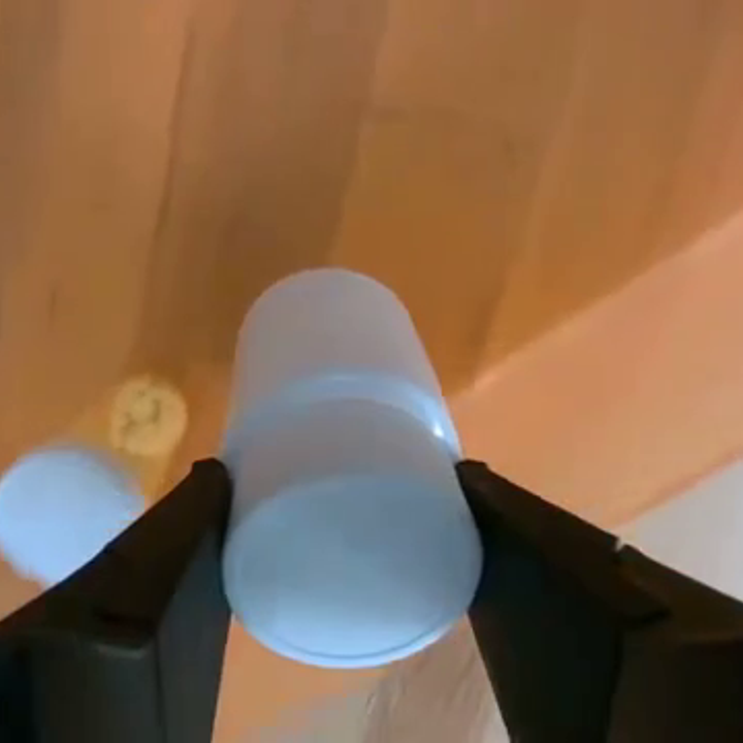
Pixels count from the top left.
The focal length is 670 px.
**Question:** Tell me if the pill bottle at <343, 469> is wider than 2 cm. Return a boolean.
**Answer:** True

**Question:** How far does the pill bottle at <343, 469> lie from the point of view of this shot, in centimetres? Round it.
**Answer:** 8

